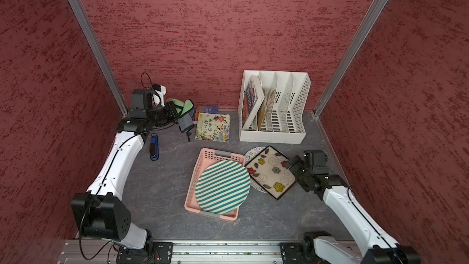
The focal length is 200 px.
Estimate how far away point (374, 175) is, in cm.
83.9
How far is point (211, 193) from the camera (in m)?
0.872
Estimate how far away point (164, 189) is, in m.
0.921
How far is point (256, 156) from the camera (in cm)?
100.1
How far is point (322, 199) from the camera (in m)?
0.588
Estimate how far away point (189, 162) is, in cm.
100.8
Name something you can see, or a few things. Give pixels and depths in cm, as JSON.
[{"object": "floral cover book", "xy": [211, 126], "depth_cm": 112.9}, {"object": "white spined book", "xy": [254, 97], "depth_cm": 95.5}, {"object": "white file organiser", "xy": [273, 106], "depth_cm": 105.3}, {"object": "yellow cover comic book", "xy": [266, 108], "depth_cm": 92.0}]
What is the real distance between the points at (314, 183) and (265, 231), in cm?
32.8
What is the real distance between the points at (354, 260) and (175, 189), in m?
0.673
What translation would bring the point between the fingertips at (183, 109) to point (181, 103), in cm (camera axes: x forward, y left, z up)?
-0.7, 0.8, 2.0
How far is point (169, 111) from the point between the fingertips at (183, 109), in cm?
10.2
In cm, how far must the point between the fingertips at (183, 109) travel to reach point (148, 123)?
22.3
